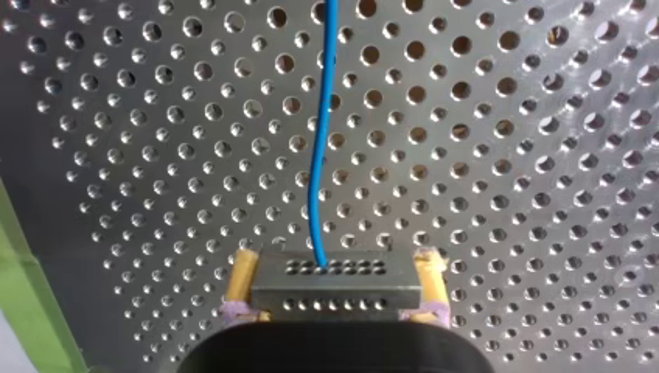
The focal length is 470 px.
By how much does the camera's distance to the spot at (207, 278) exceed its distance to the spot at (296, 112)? roughly 6 centimeters
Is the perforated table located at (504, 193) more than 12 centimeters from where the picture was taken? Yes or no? yes
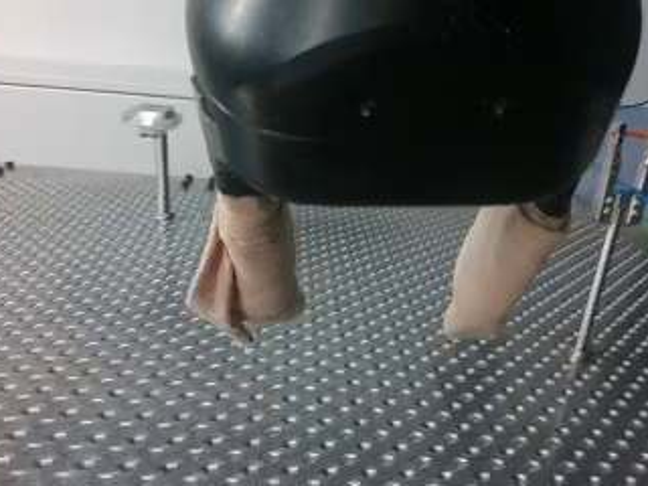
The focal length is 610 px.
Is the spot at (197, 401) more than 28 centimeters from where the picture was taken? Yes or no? yes
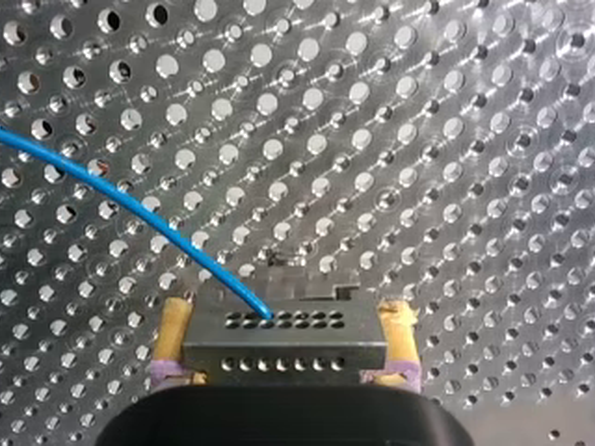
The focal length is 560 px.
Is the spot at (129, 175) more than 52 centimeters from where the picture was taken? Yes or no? no
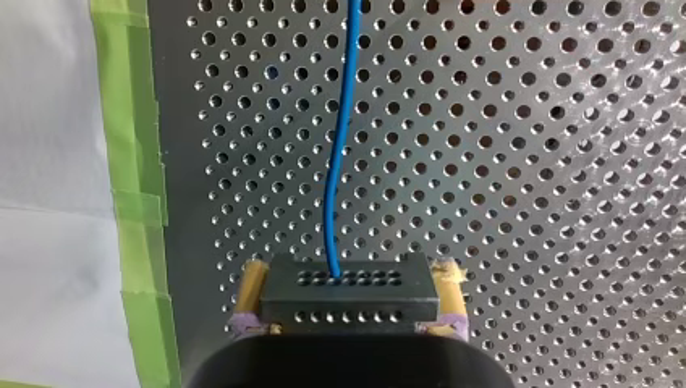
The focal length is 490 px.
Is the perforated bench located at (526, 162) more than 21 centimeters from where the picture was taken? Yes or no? yes
